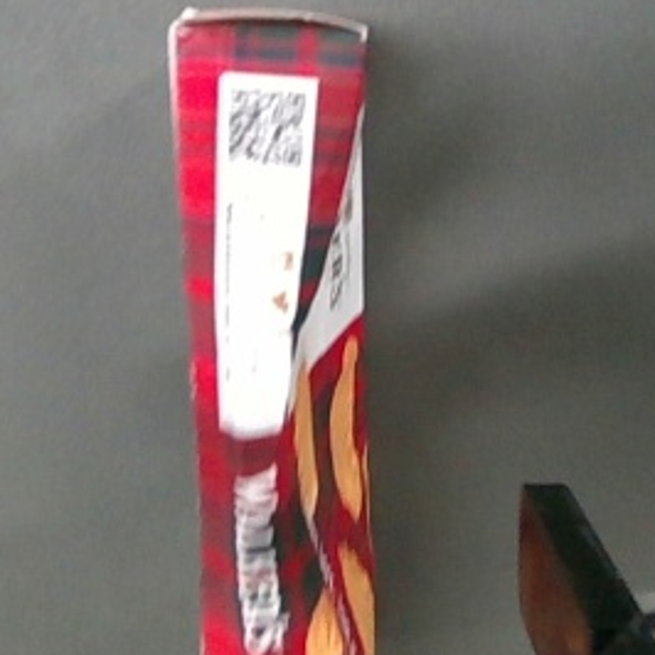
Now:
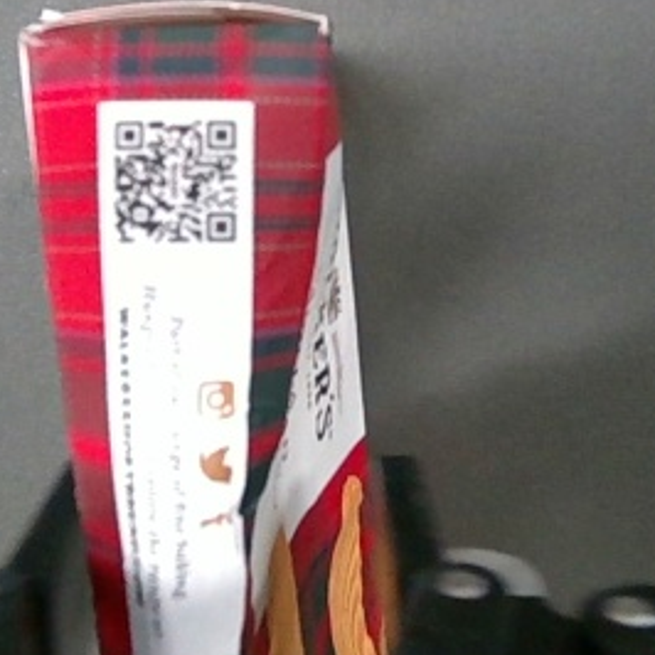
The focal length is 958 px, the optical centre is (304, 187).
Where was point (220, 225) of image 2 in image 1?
[291, 156]
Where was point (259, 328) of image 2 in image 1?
[311, 222]
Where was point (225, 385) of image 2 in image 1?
[288, 254]
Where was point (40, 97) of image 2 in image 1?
[182, 68]
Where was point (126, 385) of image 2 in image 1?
[228, 251]
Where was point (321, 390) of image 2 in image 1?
[336, 271]
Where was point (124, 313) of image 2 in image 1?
[229, 207]
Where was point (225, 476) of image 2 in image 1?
[284, 308]
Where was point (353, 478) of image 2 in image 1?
[353, 339]
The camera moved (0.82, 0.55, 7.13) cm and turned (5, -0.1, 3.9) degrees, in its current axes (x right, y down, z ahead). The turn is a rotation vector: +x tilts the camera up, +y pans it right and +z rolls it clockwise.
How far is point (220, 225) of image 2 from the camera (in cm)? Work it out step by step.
Match in image 1: (291, 156)
Lens distortion: small
With the camera's turn undone = (291, 156) rotated by (-5, 0.1, -3.9) degrees = (293, 241)
Shift in x = 293 - 220 = 73 px
Pixels from centre = 293 - 304 = -11 px
Depth = (focal length · move right - pixels from centre · move ahead) / shift = (958 · 0.82 - (-11) · 7.13) / 73 = (785.56 - (-78.43)) / 73 = 863.99 / 73 = 11.8 cm
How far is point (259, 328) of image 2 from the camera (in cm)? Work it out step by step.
Match in image 1: (311, 222)
Lens distortion: small
With the camera's turn undone = (311, 222) rotated by (-5, 0.1, -3.9) degrees = (318, 306)
Shift in x = 318 - 259 = 59 px
Pixels from centre = 318 - 304 = 14 px
Depth = (focal length · move right - pixels from centre · move ahead) / shift = (958 · 0.82 - 14 · 7.13) / 59 = (785.56 - 99.82) / 59 = 685.74 / 59 = 11.6 cm
